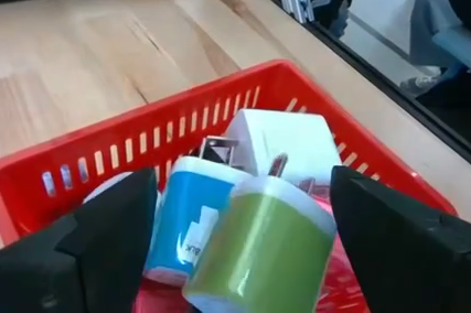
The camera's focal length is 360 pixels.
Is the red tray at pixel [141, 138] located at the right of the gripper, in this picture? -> No.
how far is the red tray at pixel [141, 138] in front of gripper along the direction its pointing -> 5.0 centimetres.
